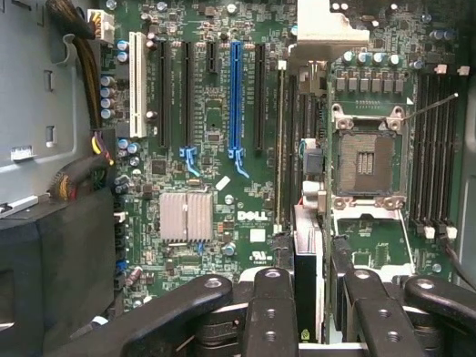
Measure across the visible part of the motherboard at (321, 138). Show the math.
Actual size ≈ 30.7 cm
Endpoints: (116, 150), (461, 130)
Size in the image = √((461 − 116)² + (150 − 130)²) = 346 px
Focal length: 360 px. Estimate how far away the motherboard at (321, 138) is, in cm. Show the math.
Depth = focal length × actual size ÷ size in the image = 360 × 30.7 ÷ 346 = 31.9 cm
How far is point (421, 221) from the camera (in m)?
0.324
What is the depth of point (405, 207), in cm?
32.9
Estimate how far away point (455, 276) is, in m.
0.335
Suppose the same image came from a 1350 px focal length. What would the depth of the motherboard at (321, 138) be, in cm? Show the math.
Depth = focal length × actual size ÷ size in the image = 1350 × 30.7 ÷ 346 = 119.8 cm
